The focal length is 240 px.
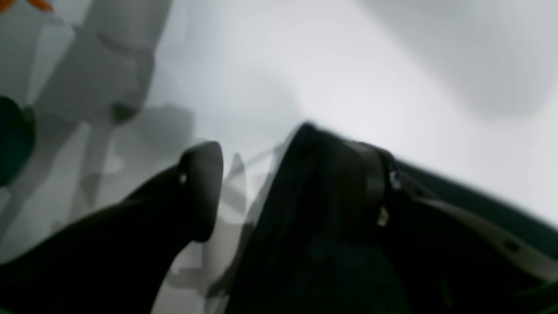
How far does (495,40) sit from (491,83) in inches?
1.01

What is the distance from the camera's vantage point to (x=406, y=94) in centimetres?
14.1

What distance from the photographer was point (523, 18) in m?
0.142

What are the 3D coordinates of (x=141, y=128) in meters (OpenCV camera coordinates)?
(-0.085, -0.018, 0.141)

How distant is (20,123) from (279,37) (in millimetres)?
164

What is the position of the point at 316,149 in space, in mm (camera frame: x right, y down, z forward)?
(20, -6, 142)

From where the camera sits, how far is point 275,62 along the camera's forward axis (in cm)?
13.6

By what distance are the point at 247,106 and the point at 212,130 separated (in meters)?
0.025

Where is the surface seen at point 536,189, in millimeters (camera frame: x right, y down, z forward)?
(167, 19, 153)

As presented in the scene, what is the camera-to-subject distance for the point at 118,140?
14.2cm

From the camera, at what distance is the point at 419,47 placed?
139mm

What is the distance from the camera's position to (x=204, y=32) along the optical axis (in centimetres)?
13.5

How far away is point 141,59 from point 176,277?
0.450 feet

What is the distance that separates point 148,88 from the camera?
13.8 cm

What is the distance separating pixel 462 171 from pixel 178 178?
16.3 cm

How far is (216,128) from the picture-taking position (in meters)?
0.140

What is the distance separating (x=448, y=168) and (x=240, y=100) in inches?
5.31

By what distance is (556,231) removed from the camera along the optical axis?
0.514 ft
